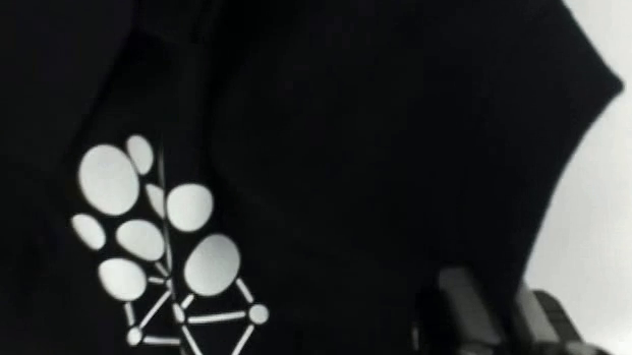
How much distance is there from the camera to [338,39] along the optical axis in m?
0.191

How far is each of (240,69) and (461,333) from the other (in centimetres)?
9.9

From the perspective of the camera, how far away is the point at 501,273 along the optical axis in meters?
0.162

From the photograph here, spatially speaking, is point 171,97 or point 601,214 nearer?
point 171,97

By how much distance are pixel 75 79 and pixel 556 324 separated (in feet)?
0.466

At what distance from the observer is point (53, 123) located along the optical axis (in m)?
0.214

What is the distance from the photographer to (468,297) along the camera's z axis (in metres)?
0.150

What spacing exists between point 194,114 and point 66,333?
0.082 meters

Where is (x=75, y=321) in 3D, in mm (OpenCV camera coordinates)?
(-73, 44, 227)

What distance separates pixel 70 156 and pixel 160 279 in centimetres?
4.3

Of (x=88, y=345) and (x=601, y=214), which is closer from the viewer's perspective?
(x=88, y=345)

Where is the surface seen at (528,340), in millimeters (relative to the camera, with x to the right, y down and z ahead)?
(39, 30, 135)

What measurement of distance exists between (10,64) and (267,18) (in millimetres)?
73

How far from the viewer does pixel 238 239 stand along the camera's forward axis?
211 mm

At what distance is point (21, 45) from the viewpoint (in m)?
0.210

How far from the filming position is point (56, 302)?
0.229m

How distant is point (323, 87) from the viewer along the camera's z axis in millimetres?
195

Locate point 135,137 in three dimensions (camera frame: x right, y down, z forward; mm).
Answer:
(-50, -11, 212)

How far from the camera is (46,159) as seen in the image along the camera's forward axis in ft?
0.716

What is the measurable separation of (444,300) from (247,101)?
0.263 ft
